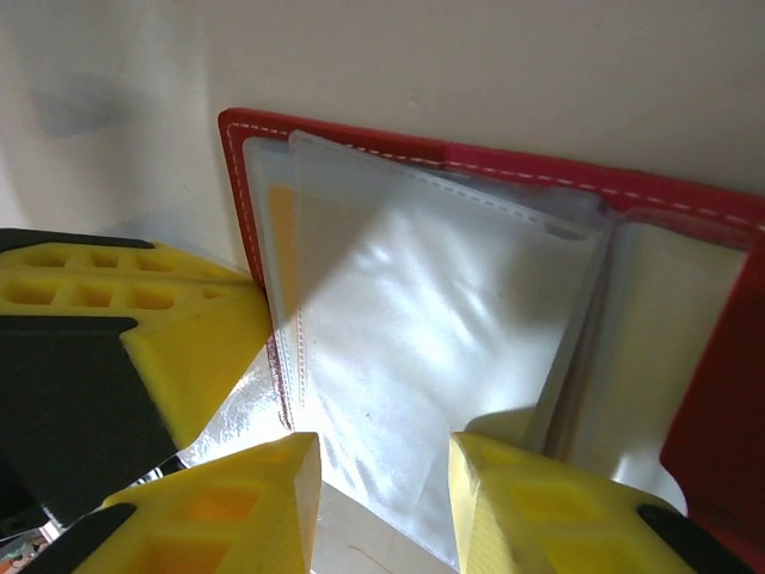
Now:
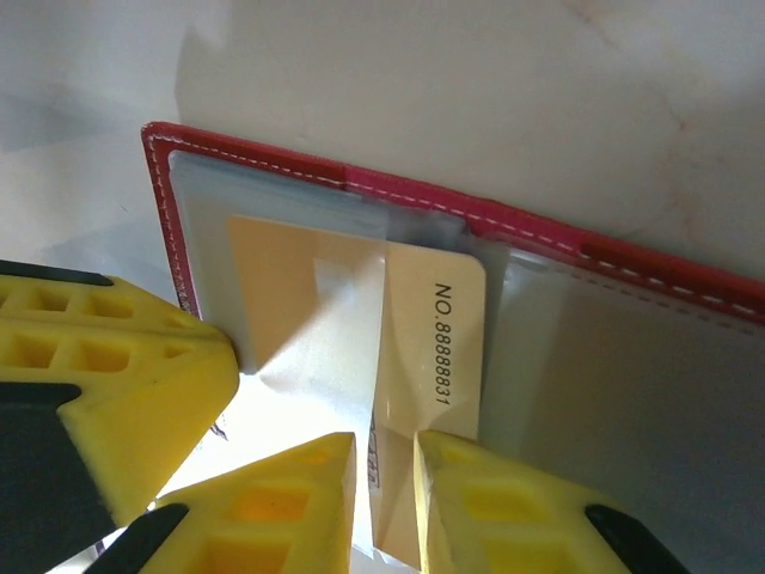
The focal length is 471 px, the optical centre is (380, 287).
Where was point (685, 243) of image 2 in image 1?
out of view
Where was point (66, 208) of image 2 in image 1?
[124, 194]
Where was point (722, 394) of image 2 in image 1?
out of view
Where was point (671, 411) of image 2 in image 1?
out of view
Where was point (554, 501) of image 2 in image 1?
on the gripper
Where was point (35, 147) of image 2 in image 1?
[93, 131]
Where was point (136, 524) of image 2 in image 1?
on the gripper
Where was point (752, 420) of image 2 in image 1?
out of view
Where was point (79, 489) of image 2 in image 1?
moved
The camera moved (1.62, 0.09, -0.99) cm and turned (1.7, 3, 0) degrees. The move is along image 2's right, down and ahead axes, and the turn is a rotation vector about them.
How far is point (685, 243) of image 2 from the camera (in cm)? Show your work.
In image 1: out of view, so can't triangulate
Estimated depth ≈ 5.9 cm
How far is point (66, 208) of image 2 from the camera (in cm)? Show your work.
In image 1: (124, 194)
Lens distortion: small
With the camera's turn undone = (124, 194) rotated by (-1.7, -3, 0) degrees = (93, 206)
Disparity in x = 93 − 66 = 27 px
Pixels from centre = 93 − 380 = -287 px
Depth = (focal length × move right − pixels from centre × move ahead) ÷ disparity = (471 × 1.62 − (-287) × (-0.99)) ÷ 27 = (763.02 − 284.13) ÷ 27 = 478.89 ÷ 27 = 17.7 cm
